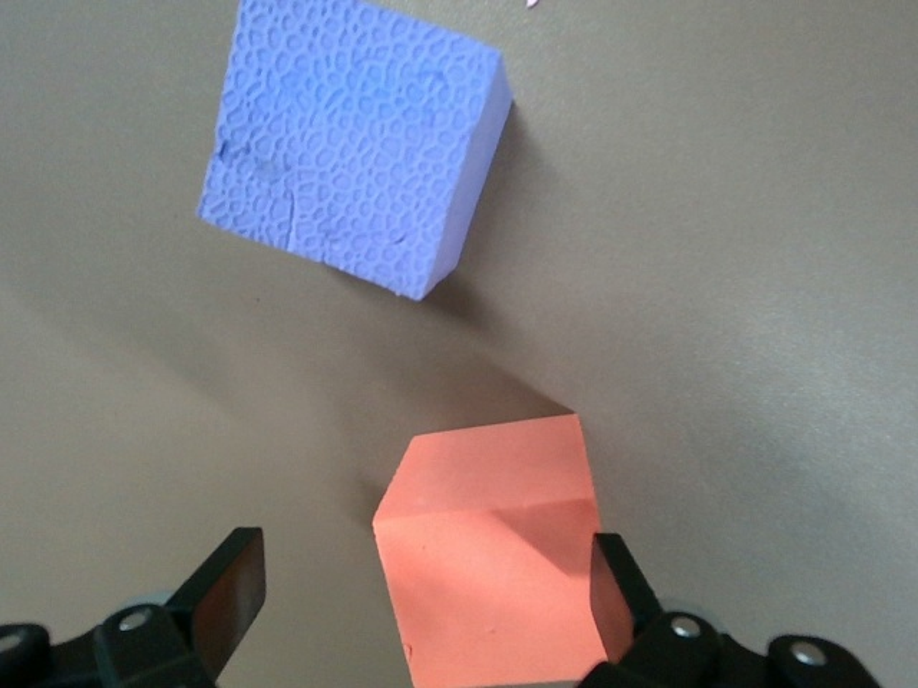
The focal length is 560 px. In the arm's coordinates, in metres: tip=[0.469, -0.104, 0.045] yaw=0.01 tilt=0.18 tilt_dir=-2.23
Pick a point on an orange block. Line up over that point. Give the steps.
Orange block: pixel (495, 561)
Where the gripper would land: (428, 560)
Offset right in the picture ≈ 0.020 m
Offset up in the picture ≈ 0.005 m
Picture right, in the arm's axes = (cos(yaw), sin(yaw)) = (cos(0.01), sin(0.01)) = (1.000, 0.010)
Picture up, in the arm's axes = (-sin(yaw), cos(yaw)) = (-0.010, 1.000)
Move = offset right × picture right + offset up × picture up = 0.020 × (1.000, 0.010) + 0.005 × (-0.010, 1.000) = (0.020, 0.005) m
Target = tip + move = (0.469, -0.104) + (0.020, 0.005) = (0.489, -0.099) m
Distance to move = √(0.020² + 0.005²) = 0.021 m
Lined up before the move (within 0.02 m)? 0.021 ≥ 0.02, so no
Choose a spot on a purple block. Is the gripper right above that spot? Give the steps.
Purple block: pixel (350, 142)
Where the gripper would land: (428, 560)
Offset right in the picture ≈ -0.013 m
Offset up in the picture ≈ 0.116 m
Picture right, in the arm's axes = (cos(yaw), sin(yaw)) = (cos(0.01), sin(0.01)) = (1.000, 0.010)
Picture up, in the arm's axes = (-sin(yaw), cos(yaw)) = (-0.010, 1.000)
Move = offset right × picture right + offset up × picture up = -0.013 × (1.000, 0.010) + 0.116 × (-0.010, 1.000) = (-0.014, 0.116) m
Target = tip + move = (0.469, -0.104) + (-0.014, 0.116) = (0.455, 0.012) m
Distance to move = √((-0.014)² + 0.116²) = 0.117 m
Lined up (within 0.02 m)? 0.117 ≥ 0.02, so no
